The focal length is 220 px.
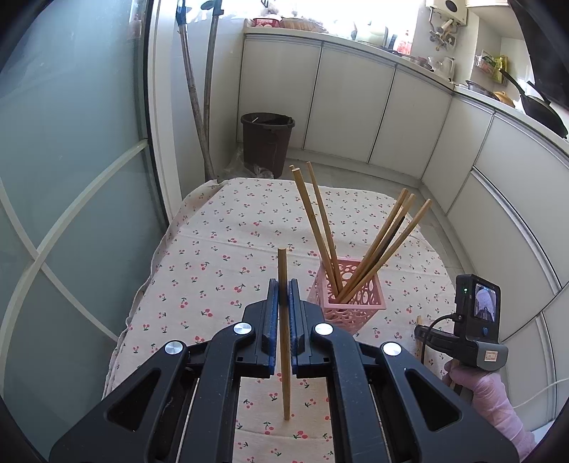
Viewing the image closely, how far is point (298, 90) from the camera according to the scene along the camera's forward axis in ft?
3.20

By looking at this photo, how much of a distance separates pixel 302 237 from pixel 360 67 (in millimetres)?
1011

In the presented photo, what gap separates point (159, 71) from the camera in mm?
242

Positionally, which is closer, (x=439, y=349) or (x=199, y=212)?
(x=439, y=349)

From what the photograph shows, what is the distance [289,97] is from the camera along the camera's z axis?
1.01 metres

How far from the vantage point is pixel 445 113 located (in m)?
0.89

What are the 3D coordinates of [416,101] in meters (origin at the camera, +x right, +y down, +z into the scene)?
(0.741, -0.734, 0.899)

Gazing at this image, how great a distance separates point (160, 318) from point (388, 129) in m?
1.32

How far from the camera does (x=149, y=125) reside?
0.905ft

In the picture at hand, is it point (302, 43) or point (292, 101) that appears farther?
point (292, 101)

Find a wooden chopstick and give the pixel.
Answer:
(283,271)

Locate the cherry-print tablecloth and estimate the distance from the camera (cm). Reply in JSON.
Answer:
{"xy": [221, 242], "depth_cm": 40.3}

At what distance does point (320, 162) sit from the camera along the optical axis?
1.27 meters

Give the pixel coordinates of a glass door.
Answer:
[71,160]

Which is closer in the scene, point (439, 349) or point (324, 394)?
point (439, 349)

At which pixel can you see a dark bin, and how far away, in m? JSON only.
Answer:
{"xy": [267, 142], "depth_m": 0.925}

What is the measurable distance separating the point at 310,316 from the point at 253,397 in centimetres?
21.7

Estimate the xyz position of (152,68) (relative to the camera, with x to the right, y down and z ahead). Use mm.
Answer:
(-205, -253, 220)

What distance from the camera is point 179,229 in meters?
0.41

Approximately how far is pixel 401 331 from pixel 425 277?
0.516 ft

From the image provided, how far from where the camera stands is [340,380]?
0.05 m

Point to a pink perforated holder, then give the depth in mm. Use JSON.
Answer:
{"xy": [347, 296], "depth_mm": 274}
